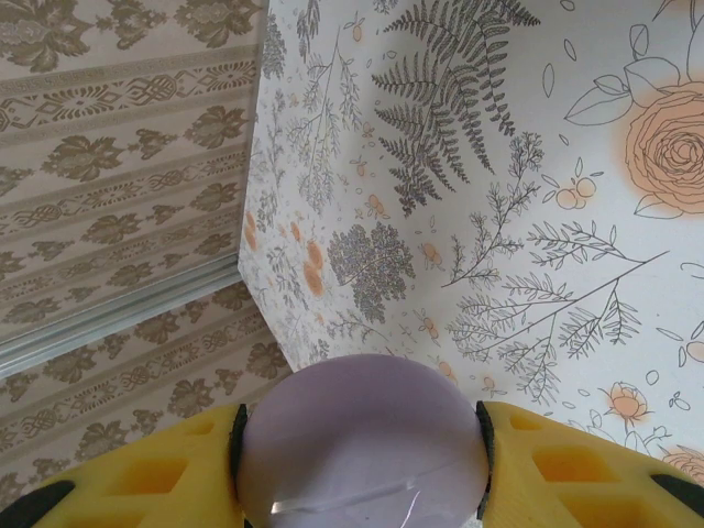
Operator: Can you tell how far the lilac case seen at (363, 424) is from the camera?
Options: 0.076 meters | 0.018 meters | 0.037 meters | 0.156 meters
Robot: 0.076 meters
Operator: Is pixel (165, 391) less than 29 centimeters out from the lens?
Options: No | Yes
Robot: No
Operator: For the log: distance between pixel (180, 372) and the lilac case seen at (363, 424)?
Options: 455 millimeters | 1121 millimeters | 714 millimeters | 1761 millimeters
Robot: 714 millimeters
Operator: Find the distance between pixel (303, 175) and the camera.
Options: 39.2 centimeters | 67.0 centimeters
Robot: 39.2 centimeters
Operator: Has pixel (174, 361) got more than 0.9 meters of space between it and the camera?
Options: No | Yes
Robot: No
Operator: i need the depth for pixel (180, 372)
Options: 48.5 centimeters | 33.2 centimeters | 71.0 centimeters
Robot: 71.0 centimeters
